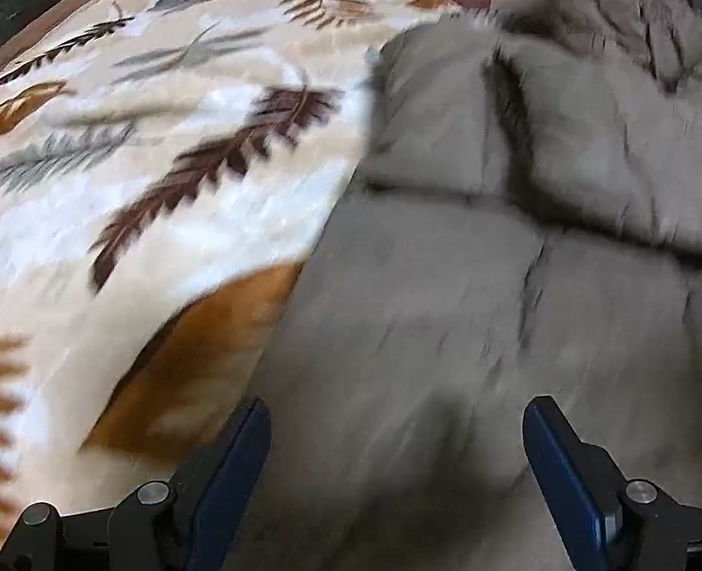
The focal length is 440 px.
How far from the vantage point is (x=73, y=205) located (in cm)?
24.7

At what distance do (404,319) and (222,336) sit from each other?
8.7 centimetres

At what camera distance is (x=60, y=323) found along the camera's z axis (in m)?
0.196

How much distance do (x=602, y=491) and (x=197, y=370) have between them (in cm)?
16.9

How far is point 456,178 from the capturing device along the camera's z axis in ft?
0.687

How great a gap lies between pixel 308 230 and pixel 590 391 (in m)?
0.166

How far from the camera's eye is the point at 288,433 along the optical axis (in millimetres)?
145

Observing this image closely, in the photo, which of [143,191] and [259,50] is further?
[259,50]

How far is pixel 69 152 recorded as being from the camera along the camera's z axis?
28.4 cm

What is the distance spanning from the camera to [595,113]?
188mm

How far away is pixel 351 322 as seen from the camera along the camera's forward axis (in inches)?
6.71

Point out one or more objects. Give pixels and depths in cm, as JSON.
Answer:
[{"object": "olive-grey quilted hooded jacket", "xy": [545, 311], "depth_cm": 17.8}, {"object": "leaf-print blanket", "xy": [80, 182], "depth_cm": 26.1}]

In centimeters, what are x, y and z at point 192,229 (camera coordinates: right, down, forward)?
(-9.0, -3.1, 23.7)

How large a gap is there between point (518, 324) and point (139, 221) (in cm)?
21.3

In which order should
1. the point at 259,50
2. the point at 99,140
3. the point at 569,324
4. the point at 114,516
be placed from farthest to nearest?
the point at 259,50, the point at 99,140, the point at 569,324, the point at 114,516

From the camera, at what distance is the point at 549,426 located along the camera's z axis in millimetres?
92

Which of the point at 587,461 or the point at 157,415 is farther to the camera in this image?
the point at 157,415

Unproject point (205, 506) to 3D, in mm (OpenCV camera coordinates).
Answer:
(-29, 41, 73)
